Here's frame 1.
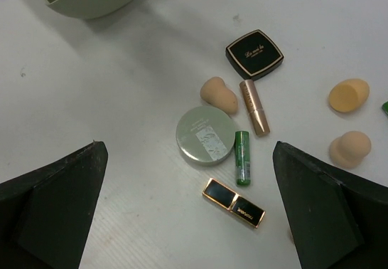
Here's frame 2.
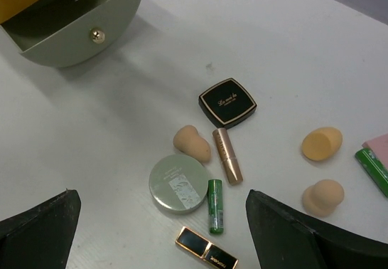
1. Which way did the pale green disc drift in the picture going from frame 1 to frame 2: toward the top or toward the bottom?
Toward the bottom
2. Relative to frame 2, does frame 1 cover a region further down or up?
Down
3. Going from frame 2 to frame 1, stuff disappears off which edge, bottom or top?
Top
